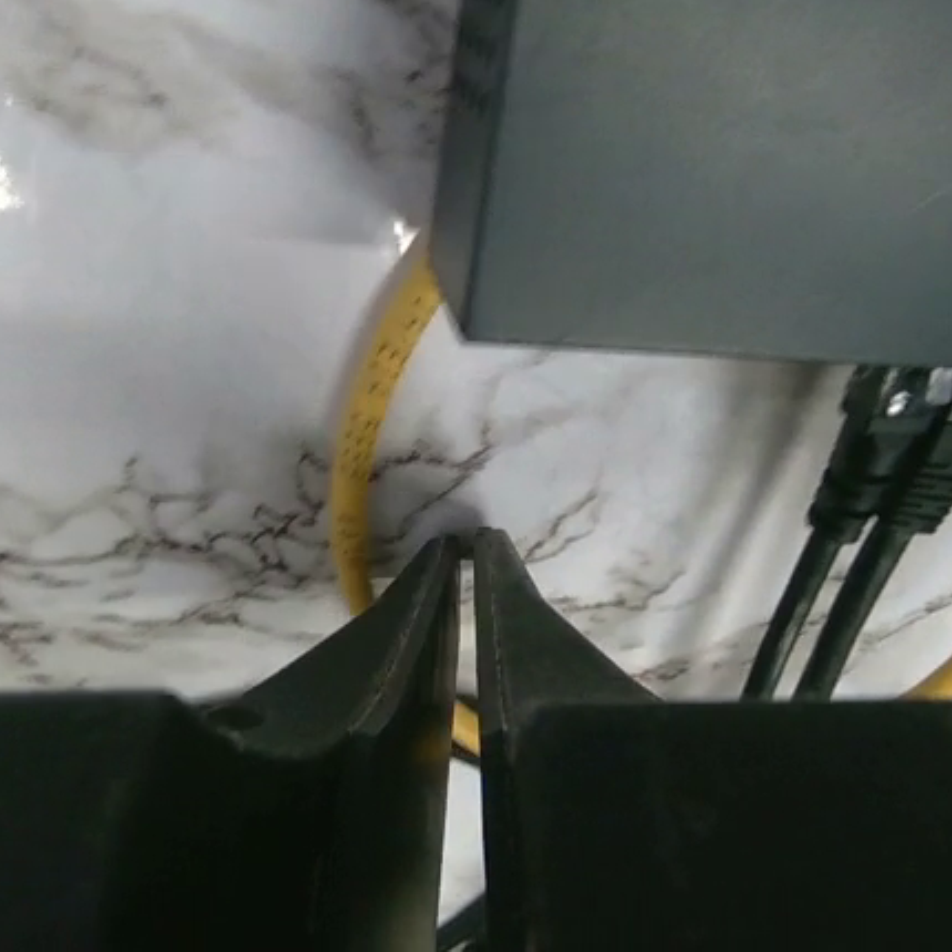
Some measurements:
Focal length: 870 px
**Question:** Lateral shift needed to align the end effector with the matte black switch box at x=780, y=122? In cm, please. Answer in a sentence.
**Answer:** The lateral offset of the matte black switch box at x=780, y=122 from the gripper fingertips is 3.5 centimeters right.

**Question:** Along the viewing direction, how far away is the matte black switch box at x=780, y=122? In cm, please. Answer in a sentence.
**Answer:** From the lens, the matte black switch box at x=780, y=122 is about 8.9 centimeters away.

